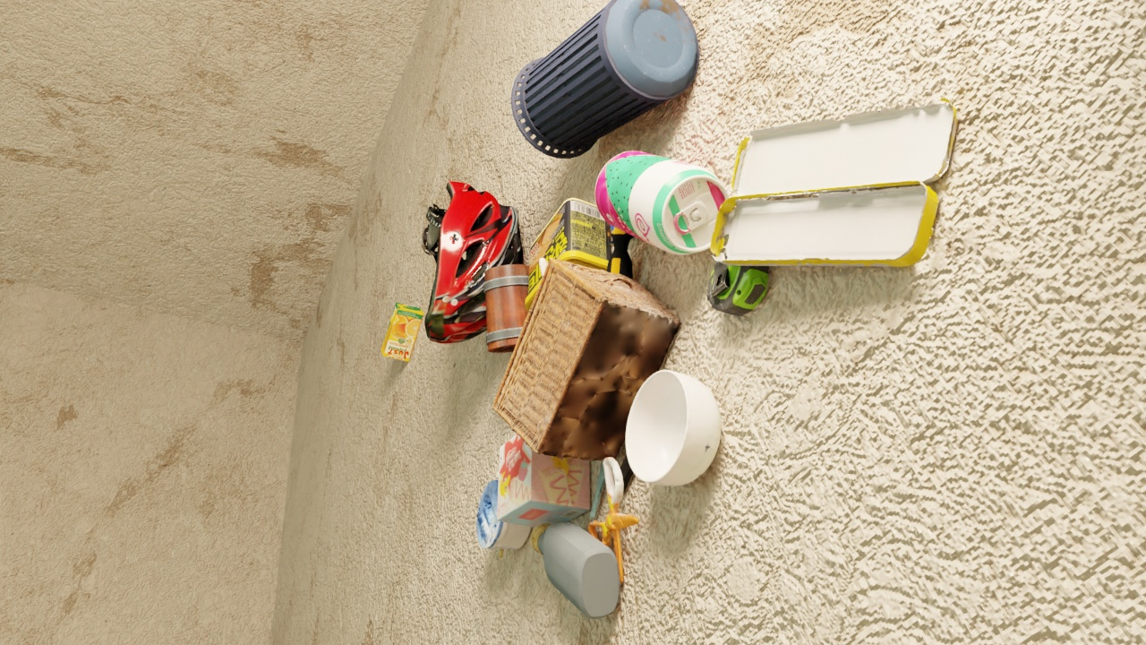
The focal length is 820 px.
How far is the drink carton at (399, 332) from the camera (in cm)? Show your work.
Edges: (410, 305), (394, 359)
Actual size parallel to the image plane ≈ 12.3 cm
Apparent size = sqrt((410 - 394)^2 + (359 - 305)^2) = 56 px
Depth = focal length * actual size / apparent size = 820 * 12.3 / 56 = 180.1 cm
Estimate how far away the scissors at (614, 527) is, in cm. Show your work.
Edges: (610, 457), (620, 583)
Actual size parallel to the image plane ≈ 13.0 cm
Apparent size = sqrt((620 - 610)^2 + (583 - 457)^2) = 126 px
Depth = focal length * actual size / apparent size = 820 * 13.0 / 126 = 84.6 cm
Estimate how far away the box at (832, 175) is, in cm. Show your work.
Edges: (719, 207), (939, 206)
Actual size parallel to the image plane ≈ 17.5 cm
Apparent size = sqrt((939 - 719)^2 + (207 - 206)^2) = 220 px
Depth = focal length * actual size / apparent size = 820 * 17.5 / 220 = 65.2 cm
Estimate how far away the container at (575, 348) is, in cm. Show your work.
Edges: (621, 275), (546, 454)
Actual size parallel to the image plane ≈ 20.7 cm
Apparent size = sqrt((621 - 546)^2 + (454 - 275)^2) = 194 px
Depth = focal length * actual size / apparent size = 820 * 20.7 / 194 = 87.5 cm
